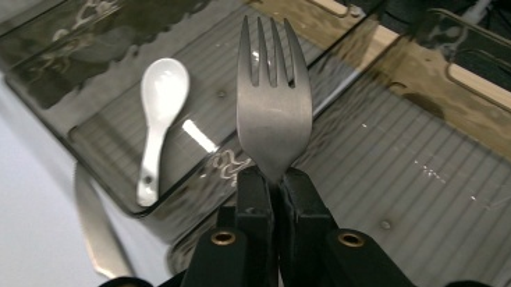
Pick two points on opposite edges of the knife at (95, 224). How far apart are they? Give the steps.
True size ≈ 2.2 cm
Endpoints: (82, 231), (108, 219)
Size in pixels = √((108 - 82)² + (231 - 219)²) = 29 px
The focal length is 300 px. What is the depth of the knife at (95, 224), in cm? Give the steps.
Distance from the camera = focal length · true size / size in pixels = 300 · 2.2 / 29 = 22.8 cm
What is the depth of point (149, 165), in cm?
23.7
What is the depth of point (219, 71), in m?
0.30
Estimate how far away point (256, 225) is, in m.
0.07
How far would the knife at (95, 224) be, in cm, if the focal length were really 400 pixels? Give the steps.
Distance from the camera = focal length · true size / size in pixels = 400 · 2.2 / 29 = 30.3 cm
